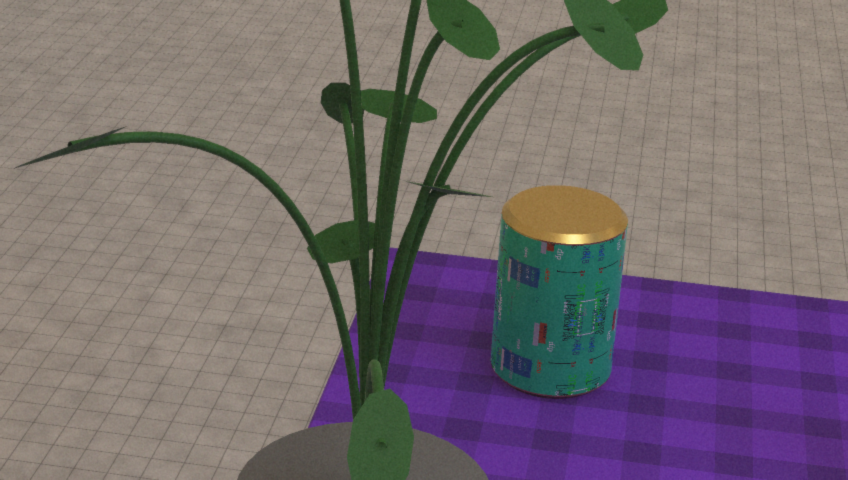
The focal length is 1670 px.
What's the distance between pixel [212, 63] and the can near [557, 290] (meters)? Use a full sentence. The Euclidean distance from pixel [212, 63] to the can near [557, 290] measures 2.98m.
Not the pixel distance, the real one: how far is pixel [135, 225] from pixel [224, 126] (meters)? Use a full sentence. Taking depth into account, pixel [135, 225] and pixel [224, 126] are 0.50m apart.
the can near [557, 290] or pixel [235, 252] nearer to camera
Use a full sentence. The nearer to the camera, of the can near [557, 290] and pixel [235, 252], is the can near [557, 290].
How far back from the lens is pixel [407, 469] (meters)? Use a full sentence. Along the camera's viewing axis, pixel [407, 469] is 0.54m out.
Depth estimate for pixel [212, 63], please. Measure in meters. Use a full sentence. Pixel [212, 63] is at a depth of 3.85m.
Pixel [114, 138] is how far from the camera (meters)? Use a full sentence. Pixel [114, 138] is at a depth of 0.57m.
